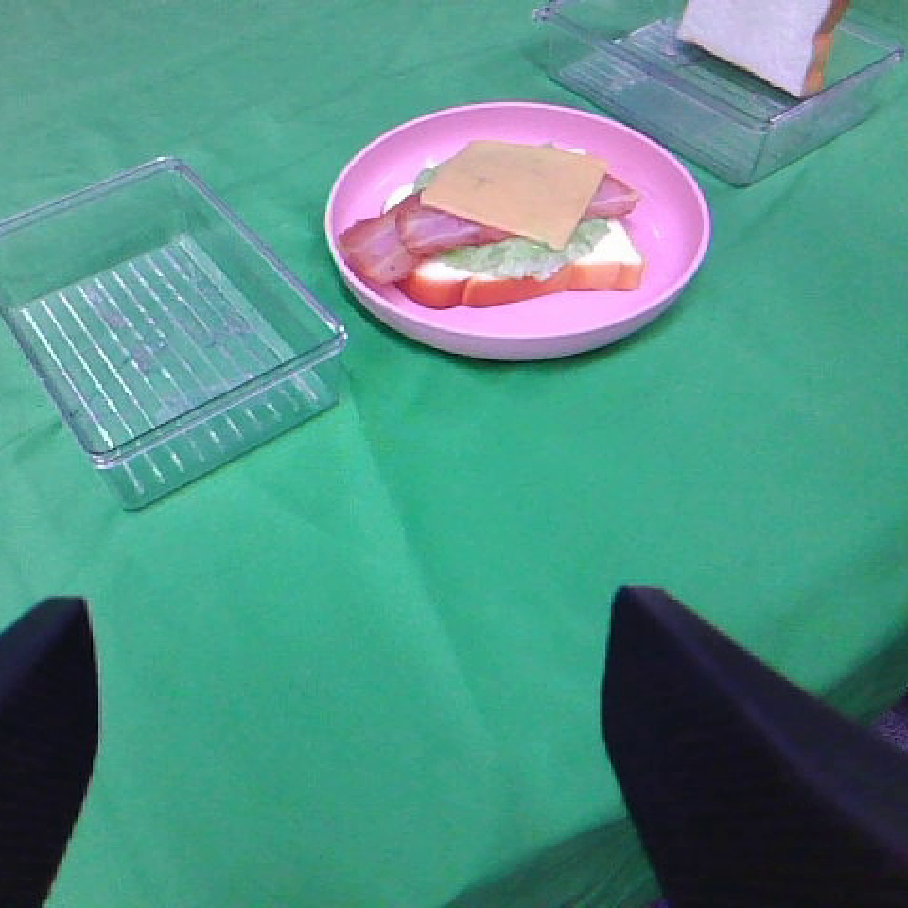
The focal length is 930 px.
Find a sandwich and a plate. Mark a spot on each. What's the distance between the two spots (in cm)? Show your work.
Sandwich: pixel (511, 222), depth ≈ 50.7 cm
Plate: pixel (570, 322), depth ≈ 50.0 cm
Difference across the image ≈ 6.3 cm
Depth difference = 50.7 − 50.0 = 0.7 cm
Distance = √(difference across the image² + depth difference²) = √(6.3² + 0.7²) = 6.3 cm
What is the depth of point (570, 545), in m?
0.42
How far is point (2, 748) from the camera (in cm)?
9.1
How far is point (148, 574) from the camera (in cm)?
41.9
